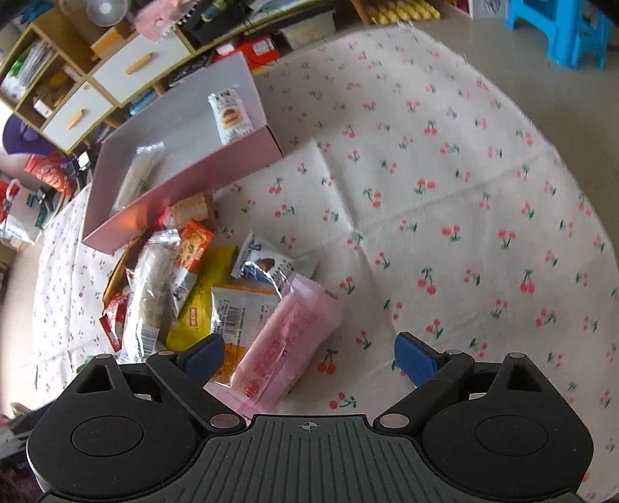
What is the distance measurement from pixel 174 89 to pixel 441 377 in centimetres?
44.0

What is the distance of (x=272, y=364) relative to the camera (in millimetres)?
171

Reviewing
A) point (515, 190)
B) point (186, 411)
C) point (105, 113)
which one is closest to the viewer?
point (186, 411)

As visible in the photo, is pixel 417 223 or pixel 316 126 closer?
pixel 417 223

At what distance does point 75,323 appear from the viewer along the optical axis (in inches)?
11.46

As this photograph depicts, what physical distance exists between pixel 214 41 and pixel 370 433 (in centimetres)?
114.9

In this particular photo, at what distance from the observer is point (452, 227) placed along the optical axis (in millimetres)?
191

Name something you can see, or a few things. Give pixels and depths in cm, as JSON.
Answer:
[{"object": "pink box", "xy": [186, 181], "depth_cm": 24.8}, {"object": "pink packet", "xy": [282, 345], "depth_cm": 17.2}]

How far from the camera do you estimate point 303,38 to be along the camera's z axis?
846mm

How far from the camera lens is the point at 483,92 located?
20.8cm

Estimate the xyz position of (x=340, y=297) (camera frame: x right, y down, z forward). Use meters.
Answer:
(0.021, 0.021, 0.201)

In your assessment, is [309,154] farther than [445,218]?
Yes

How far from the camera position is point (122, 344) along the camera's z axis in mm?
218

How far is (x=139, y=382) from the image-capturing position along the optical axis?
0.076 metres

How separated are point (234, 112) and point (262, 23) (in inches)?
32.56

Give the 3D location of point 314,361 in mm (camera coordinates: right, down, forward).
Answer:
(2, 64, 191)

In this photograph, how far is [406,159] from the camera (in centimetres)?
22.1
